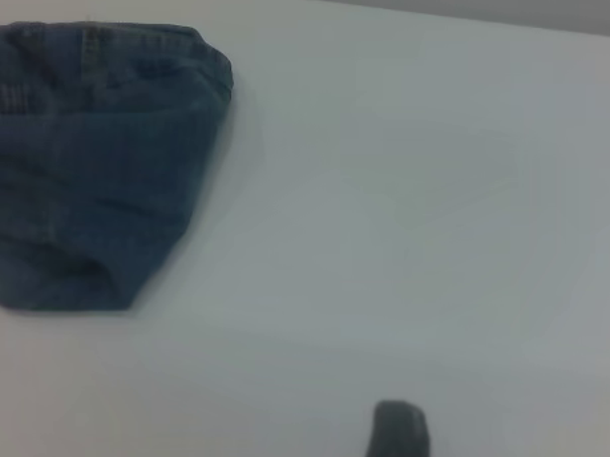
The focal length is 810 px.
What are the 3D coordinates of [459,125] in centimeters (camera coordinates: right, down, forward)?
(12.4, -8.3, 64.6)

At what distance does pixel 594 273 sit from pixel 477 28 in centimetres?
28.4

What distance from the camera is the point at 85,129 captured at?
529 mm

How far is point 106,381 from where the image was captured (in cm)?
48.4

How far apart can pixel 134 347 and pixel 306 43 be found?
0.34 meters

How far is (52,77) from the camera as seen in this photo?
0.61 meters

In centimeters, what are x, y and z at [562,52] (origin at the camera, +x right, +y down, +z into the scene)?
(22.8, -15.6, 71.3)

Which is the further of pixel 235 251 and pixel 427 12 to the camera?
pixel 427 12

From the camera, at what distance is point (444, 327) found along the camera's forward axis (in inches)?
20.35

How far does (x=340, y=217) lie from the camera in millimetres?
577

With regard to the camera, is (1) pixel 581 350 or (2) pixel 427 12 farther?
(2) pixel 427 12

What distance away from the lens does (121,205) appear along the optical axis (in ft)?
1.76

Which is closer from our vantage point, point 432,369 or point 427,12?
point 432,369

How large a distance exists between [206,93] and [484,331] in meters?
0.27

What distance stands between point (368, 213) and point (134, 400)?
8.30 inches

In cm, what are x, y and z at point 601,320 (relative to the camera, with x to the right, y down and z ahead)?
(19.3, 6.0, 52.2)

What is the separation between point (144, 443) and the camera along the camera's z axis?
45.9cm

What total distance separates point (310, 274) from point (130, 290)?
0.12 meters

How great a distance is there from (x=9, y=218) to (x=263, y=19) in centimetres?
31.8

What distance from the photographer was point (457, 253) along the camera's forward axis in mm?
557

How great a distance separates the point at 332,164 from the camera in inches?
24.19
